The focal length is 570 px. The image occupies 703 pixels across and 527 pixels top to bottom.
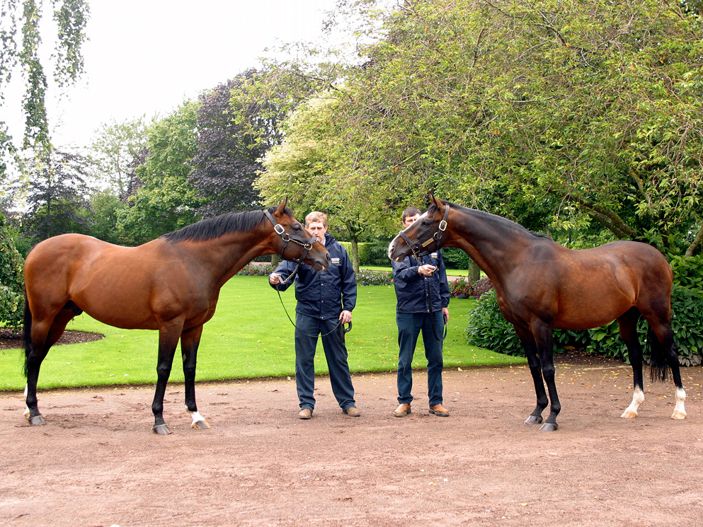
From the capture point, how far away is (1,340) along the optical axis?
415 inches

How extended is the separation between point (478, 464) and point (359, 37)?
9.54m

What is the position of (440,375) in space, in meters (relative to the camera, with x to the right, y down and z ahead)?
(0.95, 1.19, 6.07)

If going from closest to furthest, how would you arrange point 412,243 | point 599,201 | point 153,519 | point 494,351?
point 153,519 → point 412,243 → point 599,201 → point 494,351

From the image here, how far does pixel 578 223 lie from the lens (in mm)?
8655

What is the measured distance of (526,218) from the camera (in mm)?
12812

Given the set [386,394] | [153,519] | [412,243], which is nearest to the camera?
[153,519]

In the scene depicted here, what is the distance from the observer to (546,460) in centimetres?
451

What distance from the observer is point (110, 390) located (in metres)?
7.54

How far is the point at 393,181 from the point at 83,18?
7.54m

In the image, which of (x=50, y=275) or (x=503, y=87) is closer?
(x=50, y=275)

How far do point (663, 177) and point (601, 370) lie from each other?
3.26 meters

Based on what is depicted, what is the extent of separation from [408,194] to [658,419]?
6062 millimetres

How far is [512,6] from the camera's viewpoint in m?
8.24

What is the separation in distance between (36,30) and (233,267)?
29.3 feet

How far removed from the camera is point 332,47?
13.1m

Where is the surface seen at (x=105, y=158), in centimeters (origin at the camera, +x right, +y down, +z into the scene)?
(-2326, -996, 5380)

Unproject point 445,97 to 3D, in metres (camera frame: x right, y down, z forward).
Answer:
(1.39, -2.45, 8.45)

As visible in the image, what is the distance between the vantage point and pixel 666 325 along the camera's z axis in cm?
623

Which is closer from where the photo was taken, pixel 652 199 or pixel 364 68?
pixel 652 199

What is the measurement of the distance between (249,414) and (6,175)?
42.3 feet

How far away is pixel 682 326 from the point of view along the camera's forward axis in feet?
29.0
